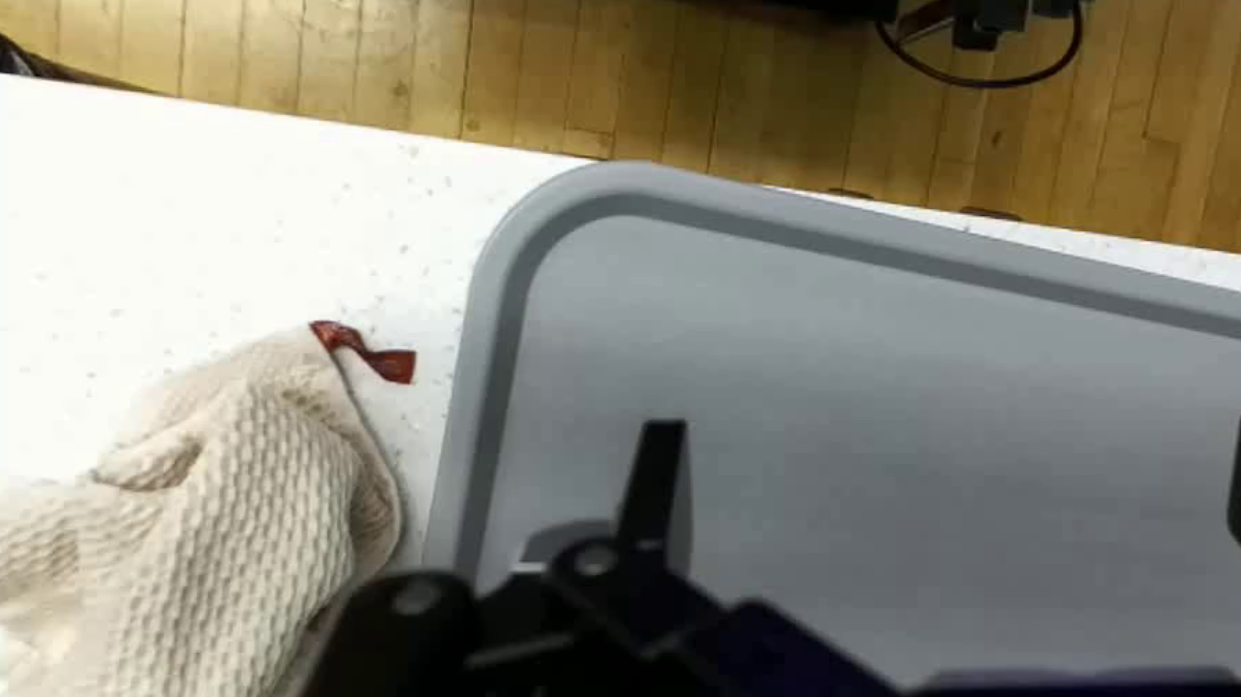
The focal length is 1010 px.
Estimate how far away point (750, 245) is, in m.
0.388
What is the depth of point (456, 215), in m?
0.364
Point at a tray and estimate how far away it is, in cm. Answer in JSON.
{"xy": [872, 409], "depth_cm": 41.2}
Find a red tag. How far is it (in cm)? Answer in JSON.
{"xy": [363, 354], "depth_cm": 36.1}
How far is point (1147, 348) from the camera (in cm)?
43.7
